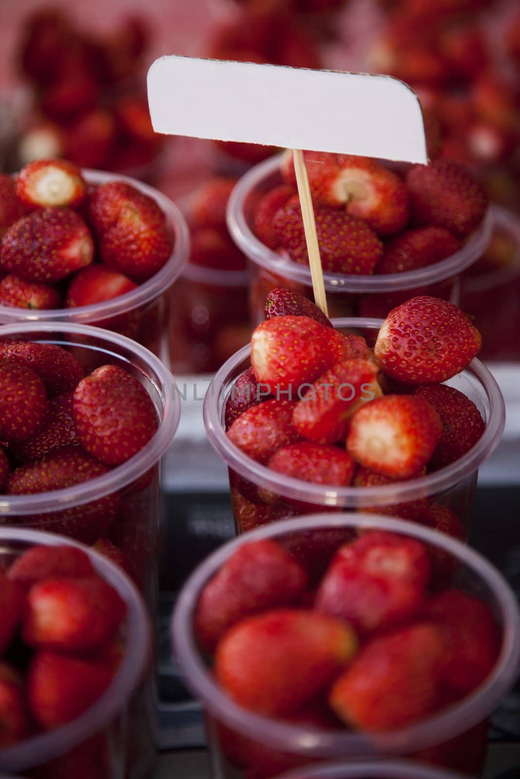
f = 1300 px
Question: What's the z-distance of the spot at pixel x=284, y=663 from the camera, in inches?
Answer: 13.2 inches

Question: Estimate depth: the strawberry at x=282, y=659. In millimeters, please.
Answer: 335 millimeters

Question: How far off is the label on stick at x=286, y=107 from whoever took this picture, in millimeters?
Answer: 434 millimeters

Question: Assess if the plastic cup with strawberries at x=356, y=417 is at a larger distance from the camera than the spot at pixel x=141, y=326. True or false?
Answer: false

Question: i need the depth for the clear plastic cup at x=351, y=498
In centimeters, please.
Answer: 39.4 centimeters

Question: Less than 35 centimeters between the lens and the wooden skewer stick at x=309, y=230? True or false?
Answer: false

